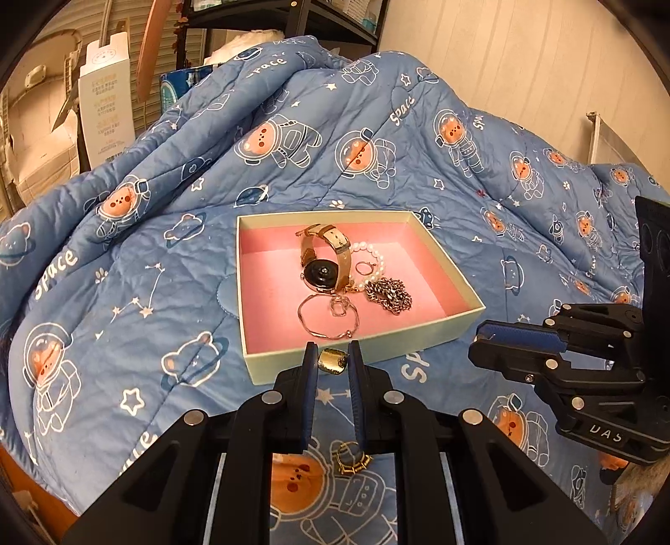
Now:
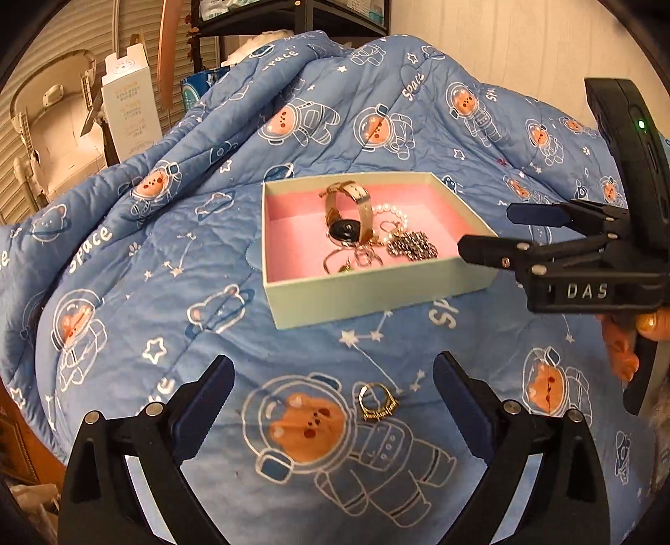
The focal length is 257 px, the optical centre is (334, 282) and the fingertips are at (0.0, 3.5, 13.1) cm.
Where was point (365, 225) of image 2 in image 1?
[343, 272]
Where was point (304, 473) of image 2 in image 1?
[290, 520]
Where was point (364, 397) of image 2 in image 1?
[341, 453]
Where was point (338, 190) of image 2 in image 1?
[316, 235]
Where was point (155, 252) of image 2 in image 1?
[122, 283]
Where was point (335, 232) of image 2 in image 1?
[310, 274]
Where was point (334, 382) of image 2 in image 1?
[312, 440]
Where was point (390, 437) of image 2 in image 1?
[365, 487]
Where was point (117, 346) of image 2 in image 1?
[91, 391]
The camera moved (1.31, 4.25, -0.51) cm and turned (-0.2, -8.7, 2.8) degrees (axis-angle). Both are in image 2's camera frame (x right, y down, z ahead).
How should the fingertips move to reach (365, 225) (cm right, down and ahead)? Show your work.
Match in image 1: (343, 272)
Lens distortion: small
Without the rotation = (343, 272) rotated by (0.2, 8.7, -2.8) degrees = (382, 270)
Shift in y = 270 - 225 = 45 px
Pixels from centre = 270 - 282 = -12 px
Depth = (focal length · move down - pixels from centre · move ahead) / shift = (257 · 4.25 - (-12) · (-0.51)) / 45 = (1092.25 - 6.12) / 45 = 1086.13 / 45 = 24.1 cm
Right of the camera = (x - centre x) · depth / focal length = (365 - 334) · 24.1 / 257 = 2.9 cm
Down from the camera = (y - centre y) · depth / focal length = (225 - 282) · 24.1 / 257 = -5.3 cm
Offset = (right, down, depth) - fingertips = (2.9, -5.3, 24.1) - (0.0, 3.5, 13.1) = (2.9, -8.8, 11.0) cm
Between the fingers? no
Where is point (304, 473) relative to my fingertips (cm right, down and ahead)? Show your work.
Match in image 1: (290, 520)
Lens distortion: too large to triangulate
Depth ≈ 11.4 cm
Right of the camera ≈ -1.7 cm
Down from the camera ≈ 10.6 cm
Offset = (right, down, depth) - fingertips = (-1.7, 10.6, 11.4) - (0.0, 3.5, 13.1) = (-1.7, 7.1, -1.7) cm
Between the fingers? no
